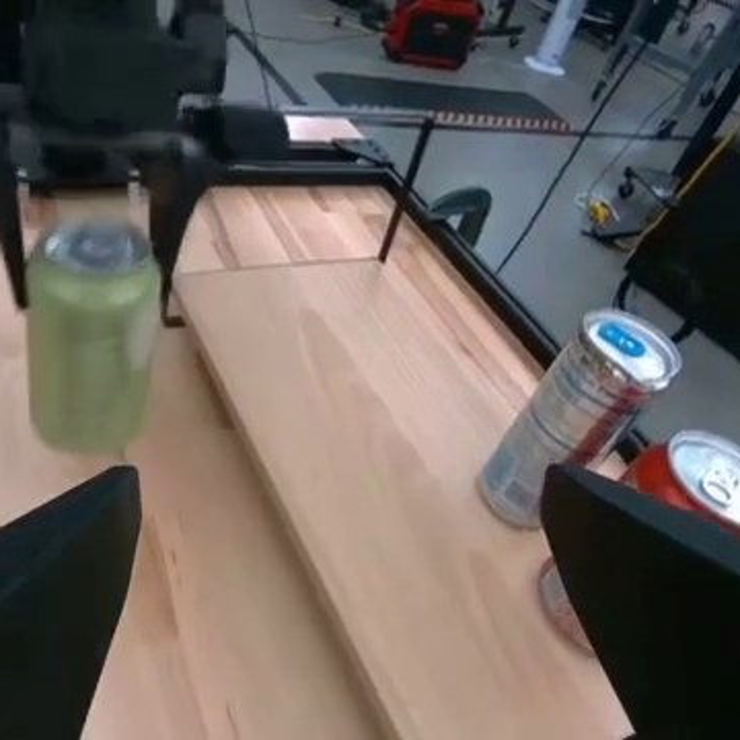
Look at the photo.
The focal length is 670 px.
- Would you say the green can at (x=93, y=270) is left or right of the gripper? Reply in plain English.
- The side of the gripper that the green can at (x=93, y=270) is on is the left.
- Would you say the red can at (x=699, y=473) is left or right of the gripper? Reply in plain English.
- The side of the gripper that the red can at (x=699, y=473) is on is the right.
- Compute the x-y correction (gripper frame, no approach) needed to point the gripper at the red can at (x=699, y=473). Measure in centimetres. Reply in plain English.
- The sideways and vertical offset from the gripper's axis to the red can at (x=699, y=473) is 17.4 centimeters right and 9.0 centimeters down.
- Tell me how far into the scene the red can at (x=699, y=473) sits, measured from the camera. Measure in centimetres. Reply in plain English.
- The red can at (x=699, y=473) sits 29.6 centimeters from the camera.
